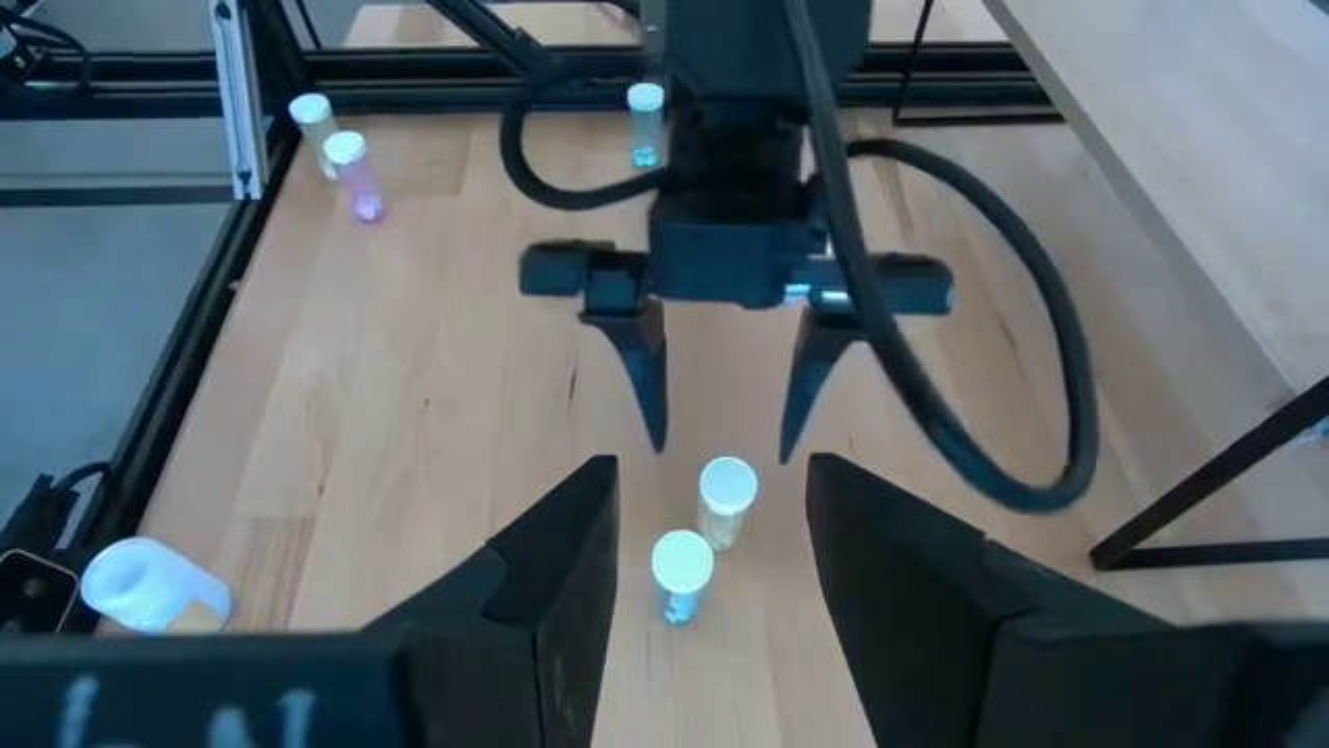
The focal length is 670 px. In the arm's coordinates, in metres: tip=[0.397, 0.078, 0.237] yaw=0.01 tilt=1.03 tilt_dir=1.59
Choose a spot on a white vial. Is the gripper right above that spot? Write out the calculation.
White vial: pixel (727, 485)
Where the gripper would land: (696, 745)
Gap right in the picture ~ 0.015 m
Gap up in the picture ~ 0.099 m
Picture right, in the arm's axes = (cos(yaw), sin(yaw)) = (cos(0.01), sin(0.01)) = (1.000, 0.010)
Picture up, in the arm's axes = (-sin(yaw), cos(yaw)) = (-0.010, 1.000)
Move = gap right * picture right + gap up * picture up = 0.015 * (1.000, 0.010) + 0.099 * (-0.010, 1.000) = (0.014, 0.099) m
Goal = tip + move = (0.397, 0.078) + (0.014, 0.099) = (0.411, 0.177) m
Distance to move = sqrt(0.014**2 + 0.099**2) = 0.100 m
Lined up (within 0.02 m)? 0.100 >= 0.02, so no
